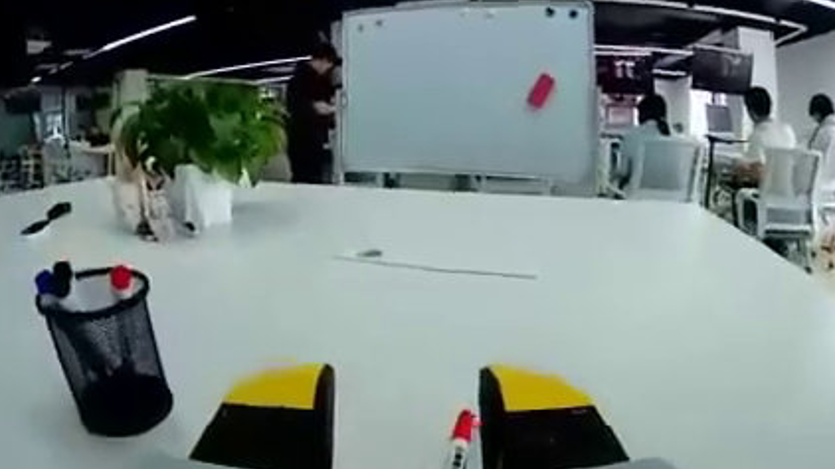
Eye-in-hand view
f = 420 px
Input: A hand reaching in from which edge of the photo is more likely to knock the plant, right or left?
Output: left
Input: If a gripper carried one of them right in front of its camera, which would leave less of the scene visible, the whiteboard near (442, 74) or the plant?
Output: the whiteboard
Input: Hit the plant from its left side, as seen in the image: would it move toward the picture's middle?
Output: yes
